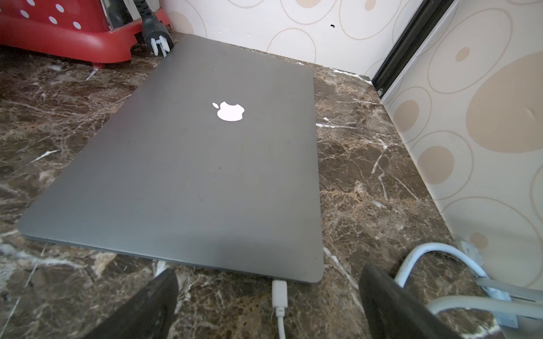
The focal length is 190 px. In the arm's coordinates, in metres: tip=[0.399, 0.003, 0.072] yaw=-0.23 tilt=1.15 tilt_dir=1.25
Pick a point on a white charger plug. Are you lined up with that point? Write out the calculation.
White charger plug: at (279, 289)
Spot straight below the gripper: (254, 294)
Offset right in the picture ≈ 0.017 m
Offset up in the picture ≈ 0.002 m
Picture right, in the arm's axes = (cos(yaw), sin(yaw)) = (cos(-0.23), sin(-0.23)) = (0.974, -0.228)
Picture up, in the arm's axes = (-sin(yaw), cos(yaw)) = (0.228, 0.974)
Move = offset right · picture right + offset up · picture up = 0.017 · (0.974, -0.228) + 0.002 · (0.228, 0.974) = (0.017, -0.002) m
New position = tip + move = (0.399, 0.003) + (0.017, -0.002) = (0.416, 0.001) m
Length of the move = √(0.017² + (-0.002)²) = 0.017 m
Lined up (within 0.02 m)? 0.017 < 0.02, so yes
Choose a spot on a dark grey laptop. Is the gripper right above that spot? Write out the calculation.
Dark grey laptop: at (190, 164)
Spot straight below the gripper: (254, 294)
Offset right in the picture ≈ -0.066 m
Offset up in the picture ≈ 0.090 m
Picture right, in the arm's axes = (cos(yaw), sin(yaw)) = (cos(-0.23), sin(-0.23)) = (0.974, -0.228)
Picture up, in the arm's axes = (-sin(yaw), cos(yaw)) = (0.228, 0.974)
Move = offset right · picture right + offset up · picture up = -0.066 · (0.974, -0.228) + 0.090 · (0.228, 0.974) = (-0.044, 0.103) m
New position = tip + move = (0.399, 0.003) + (-0.044, 0.103) = (0.355, 0.106) m
Length of the move = √((-0.044)² + 0.103²) = 0.112 m
Lined up (within 0.02 m)? 0.112 ≥ 0.02, so no
